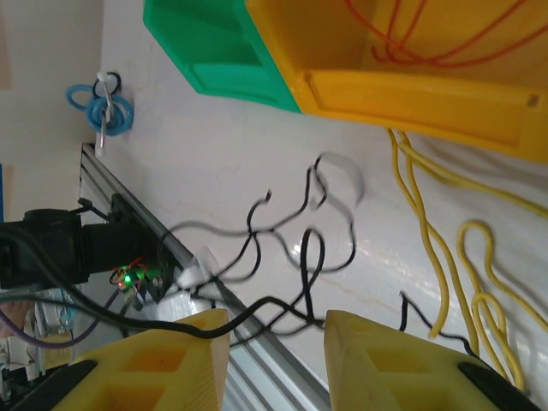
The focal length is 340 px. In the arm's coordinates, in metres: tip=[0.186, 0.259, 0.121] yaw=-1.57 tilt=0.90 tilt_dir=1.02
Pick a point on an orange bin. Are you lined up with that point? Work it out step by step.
Orange bin: at (490, 104)
Spot straight below the gripper: (433, 267)
Gap right in the picture ≈ 0.034 m
Gap up in the picture ≈ 0.067 m
Picture right, in the arm's axes = (cos(yaw), sin(yaw)) = (cos(-1.57), sin(-1.57)) = (0.001, -1.000)
Picture up, in the arm's axes = (-sin(yaw), cos(yaw)) = (1.000, 0.001)
Move = gap right × picture right + gap up × picture up = 0.034 × (0.001, -1.000) + 0.067 × (1.000, 0.001) = (0.067, -0.034) m
Goal = tip + move = (0.186, 0.259) + (0.067, -0.034) = (0.253, 0.225) m
Length of the move = √(0.067² + (-0.034)²) = 0.075 m
Lined up (within 0.02 m)? 0.075 ≥ 0.02, so no
